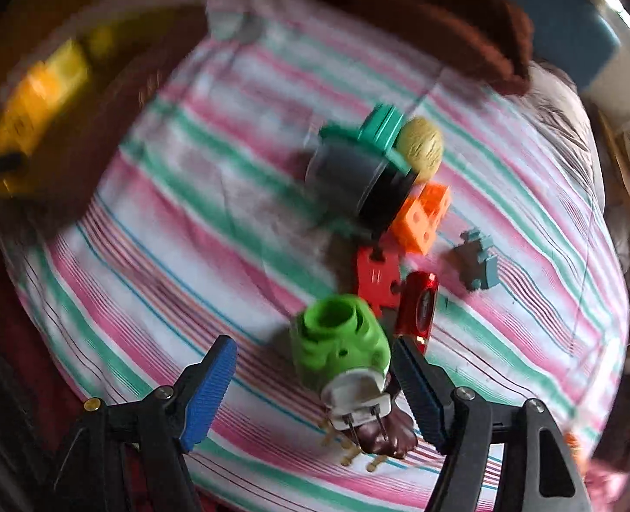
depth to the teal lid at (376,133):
0.176 m
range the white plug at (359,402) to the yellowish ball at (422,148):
0.186 m
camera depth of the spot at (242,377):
0.157 m
